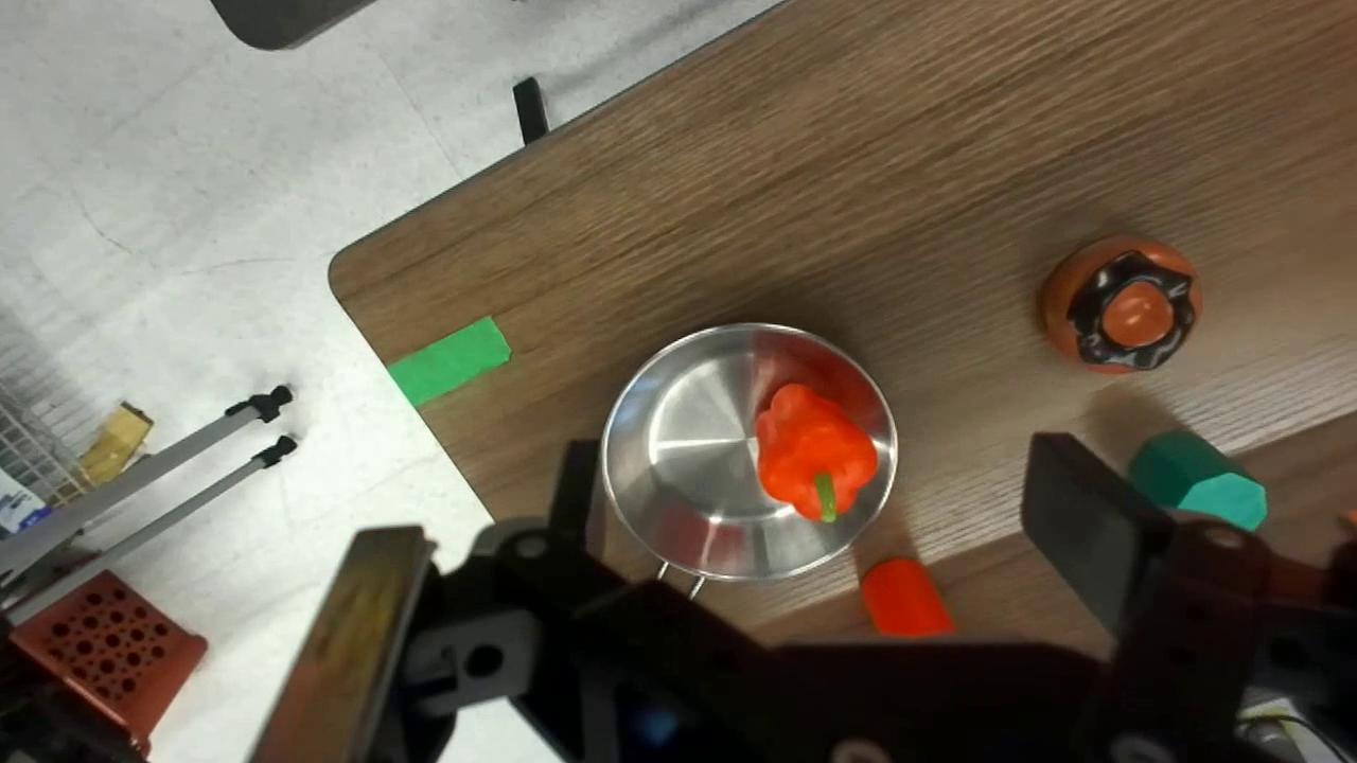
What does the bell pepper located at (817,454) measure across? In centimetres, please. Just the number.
5.7
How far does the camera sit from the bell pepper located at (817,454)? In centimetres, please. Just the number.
32.9
